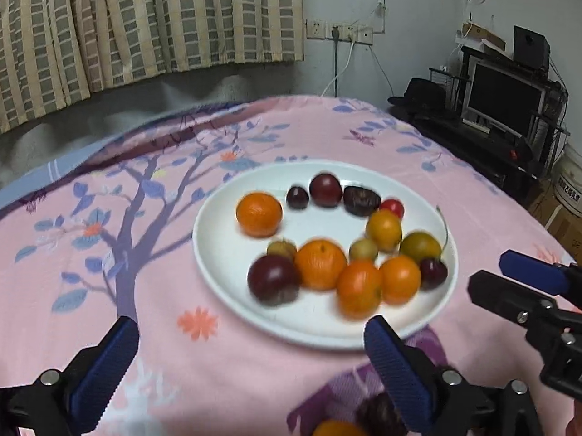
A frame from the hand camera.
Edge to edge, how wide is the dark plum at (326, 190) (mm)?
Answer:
38 mm
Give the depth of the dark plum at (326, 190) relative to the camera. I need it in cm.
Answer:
29.9 cm
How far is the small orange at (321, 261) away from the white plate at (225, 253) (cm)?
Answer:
9.3 cm
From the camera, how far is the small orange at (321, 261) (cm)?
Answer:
21.2 cm
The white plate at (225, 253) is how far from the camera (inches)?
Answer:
10.3 in
